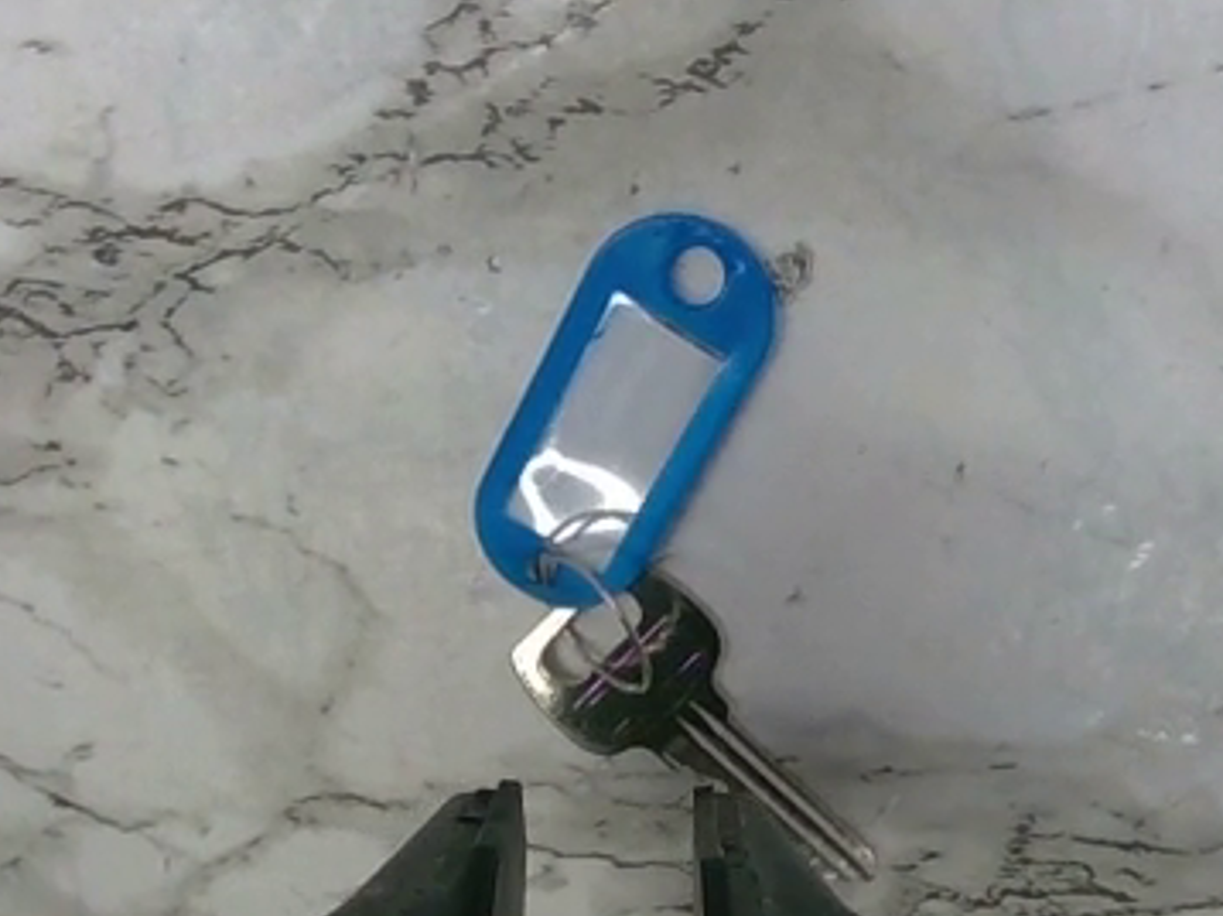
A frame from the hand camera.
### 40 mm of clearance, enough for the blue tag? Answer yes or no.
Yes

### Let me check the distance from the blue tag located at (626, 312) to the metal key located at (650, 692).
Roughly 46 mm in a straight line.

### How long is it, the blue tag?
It measures roughly 50 mm.

